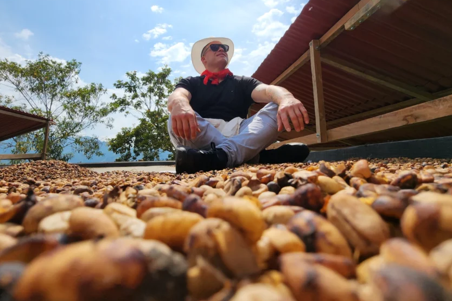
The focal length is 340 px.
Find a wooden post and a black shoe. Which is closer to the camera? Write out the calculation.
Wooden post: pixel (317, 91), depth ≈ 204.6 cm
Black shoe: pixel (285, 154), depth ≈ 178.2 cm
Compare the depths: 178.2 < 204.6
Closer to the camera: black shoe
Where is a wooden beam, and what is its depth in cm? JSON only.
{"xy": [375, 78], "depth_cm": 223.2}
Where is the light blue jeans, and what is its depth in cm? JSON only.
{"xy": [237, 143], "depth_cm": 162.0}
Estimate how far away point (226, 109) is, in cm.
195.4
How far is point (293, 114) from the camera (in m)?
1.477
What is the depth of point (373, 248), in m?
0.548
